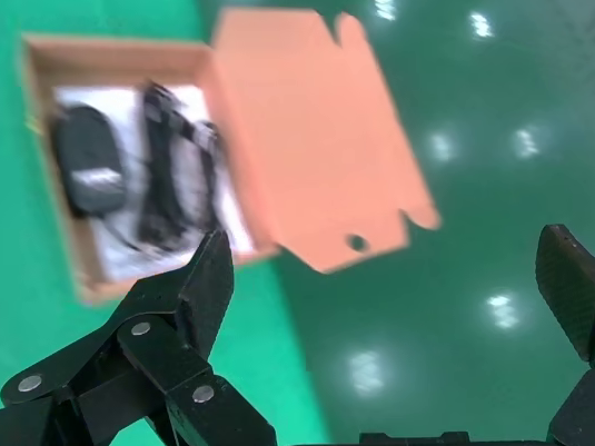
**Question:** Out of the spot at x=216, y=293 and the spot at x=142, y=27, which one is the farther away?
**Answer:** the spot at x=142, y=27

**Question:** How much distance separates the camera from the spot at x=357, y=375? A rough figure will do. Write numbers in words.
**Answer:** fifty-six centimetres

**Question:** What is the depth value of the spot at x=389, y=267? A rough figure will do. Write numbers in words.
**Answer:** sixty-four centimetres

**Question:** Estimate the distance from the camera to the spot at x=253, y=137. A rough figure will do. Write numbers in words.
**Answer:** fifty-five centimetres

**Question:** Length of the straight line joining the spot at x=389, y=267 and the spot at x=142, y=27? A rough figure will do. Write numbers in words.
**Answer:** forty-two centimetres

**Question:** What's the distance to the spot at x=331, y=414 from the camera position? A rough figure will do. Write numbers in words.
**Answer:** fifty-three centimetres

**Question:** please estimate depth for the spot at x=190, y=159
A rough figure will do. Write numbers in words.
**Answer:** fifty-three centimetres

